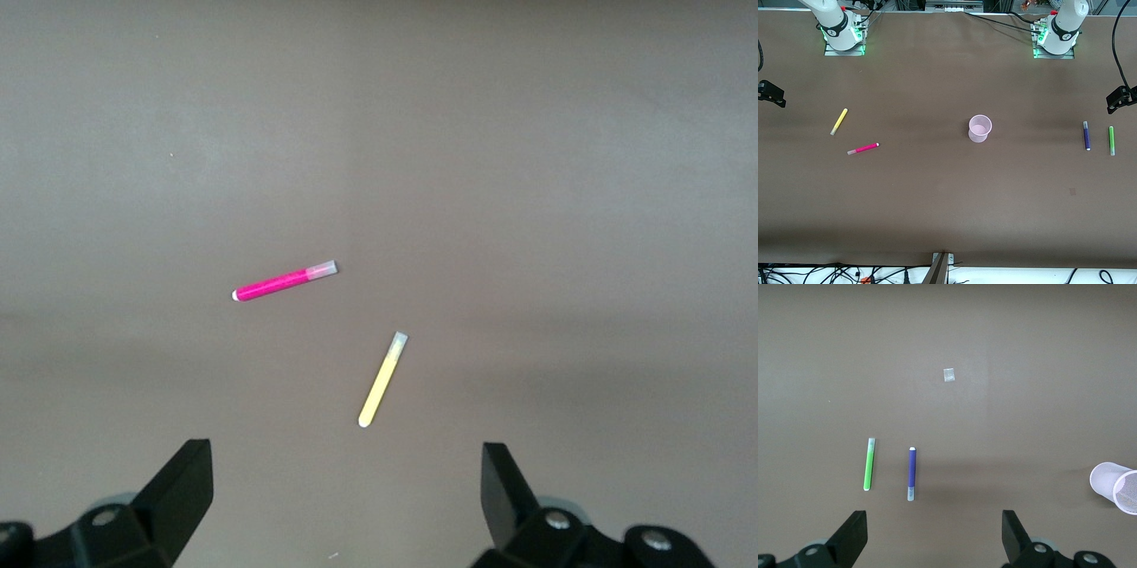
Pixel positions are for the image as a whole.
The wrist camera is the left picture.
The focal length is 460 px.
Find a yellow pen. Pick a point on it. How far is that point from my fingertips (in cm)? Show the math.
Where the fingertips would meet: pixel (351, 452), depth ≈ 16.4 cm
Yellow pen: pixel (382, 379), depth ≈ 58.3 cm
Ahead = object depth - fingertip depth = 58.3 - 16.4 = 41.9 cm
Right of the fingertips ≈ 1.1 cm
Down from the fingertips ≈ 5.9 cm
Distance = √(ahead² + right² + down²) = √(41.9² + 1.1² + 5.9²) = 42.3 cm
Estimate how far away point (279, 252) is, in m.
0.566
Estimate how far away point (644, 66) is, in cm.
52.0
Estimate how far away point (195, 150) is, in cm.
54.8
